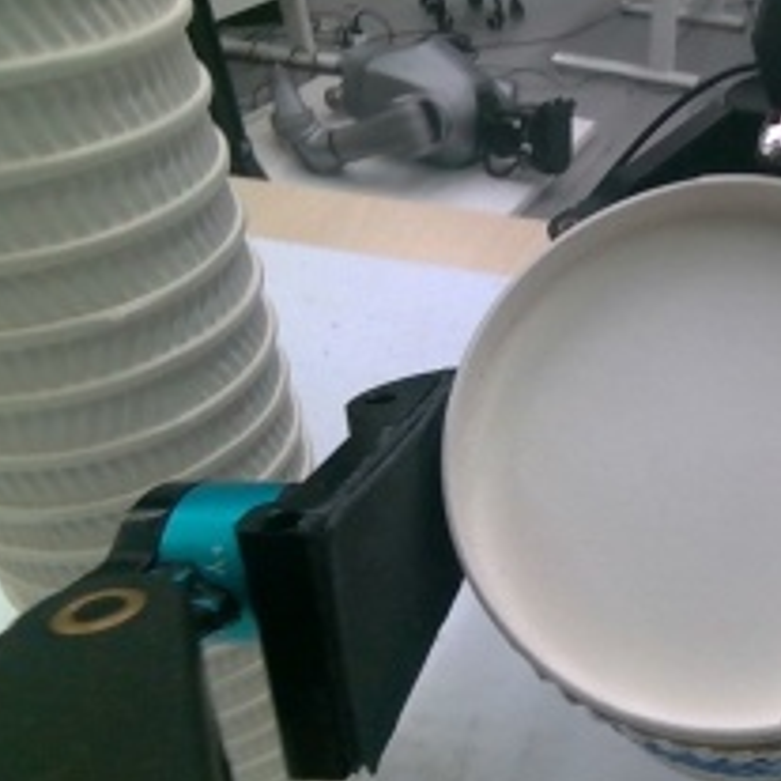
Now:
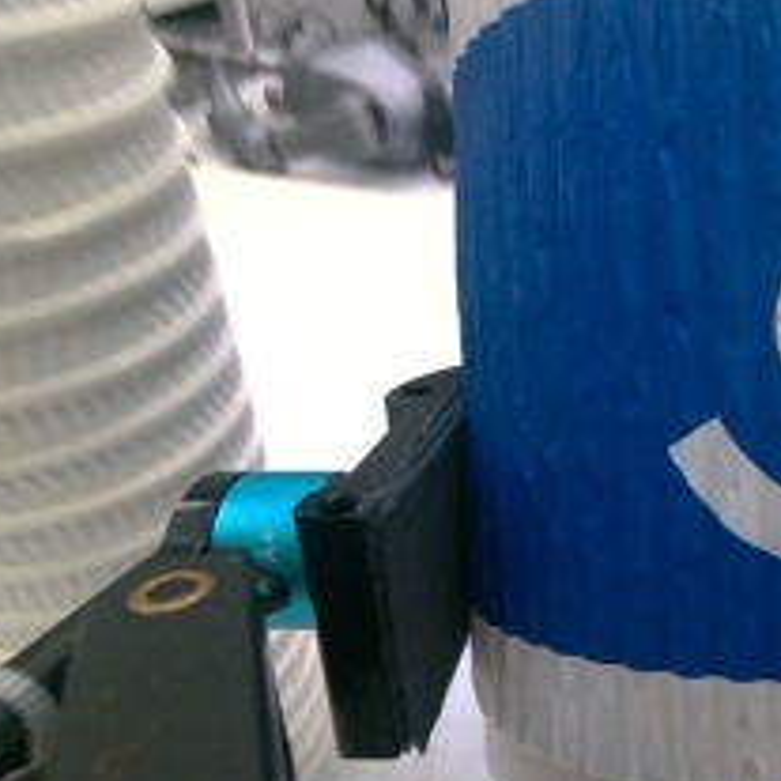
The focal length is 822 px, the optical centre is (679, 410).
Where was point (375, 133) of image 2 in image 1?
[429, 133]
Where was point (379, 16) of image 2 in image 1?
[434, 14]
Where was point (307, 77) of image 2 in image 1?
[365, 78]
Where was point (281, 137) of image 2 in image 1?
[339, 138]
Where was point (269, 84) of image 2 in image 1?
[329, 86]
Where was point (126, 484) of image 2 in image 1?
hidden
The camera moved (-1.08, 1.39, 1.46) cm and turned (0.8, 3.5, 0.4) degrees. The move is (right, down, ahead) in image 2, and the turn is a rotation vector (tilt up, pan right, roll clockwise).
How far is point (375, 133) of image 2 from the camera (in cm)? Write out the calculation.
In image 1: (429, 133)
Lens distortion: small
Without the rotation = (429, 133) rotated by (-0.8, -3.5, -0.4) degrees = (372, 142)
Shift in y = 142 - 133 = 9 px, too small to triangulate
Depth by eye ≈ 191.2 cm
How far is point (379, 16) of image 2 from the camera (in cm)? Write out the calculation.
In image 1: (434, 14)
Lens distortion: small
Without the rotation = (434, 14) rotated by (-0.8, -3.5, -0.4) degrees = (377, 22)
Shift in y = 22 - 16 = 6 px, too small to triangulate
Depth by eye ≈ 276.3 cm
